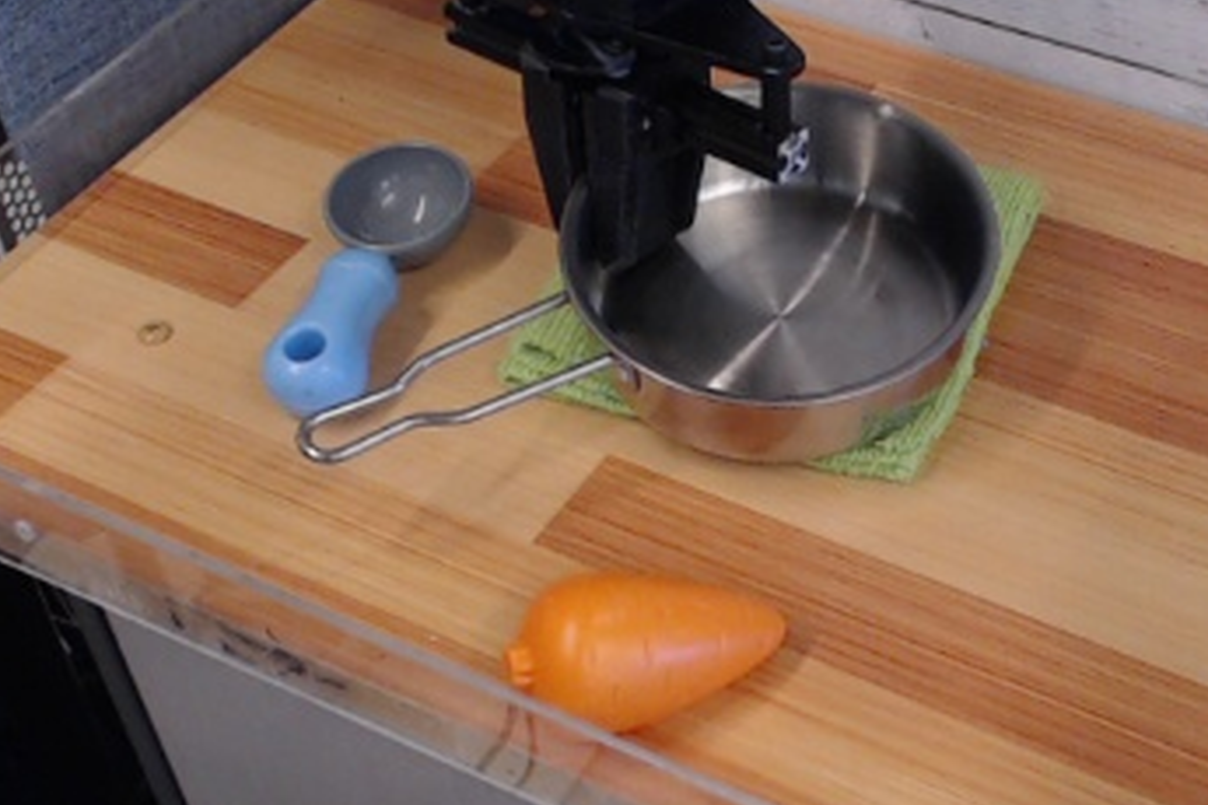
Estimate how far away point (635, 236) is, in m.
0.488
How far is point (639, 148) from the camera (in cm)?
46.9
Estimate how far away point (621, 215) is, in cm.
48.5
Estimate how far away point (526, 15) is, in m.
0.494
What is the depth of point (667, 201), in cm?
49.9
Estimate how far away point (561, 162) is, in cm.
49.0
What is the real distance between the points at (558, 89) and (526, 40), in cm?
1.3
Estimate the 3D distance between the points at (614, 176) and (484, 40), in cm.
5.1
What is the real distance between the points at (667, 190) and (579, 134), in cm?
2.4
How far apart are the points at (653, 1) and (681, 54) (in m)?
0.014
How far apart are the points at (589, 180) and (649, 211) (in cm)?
2.5
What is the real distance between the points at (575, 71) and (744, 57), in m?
0.053
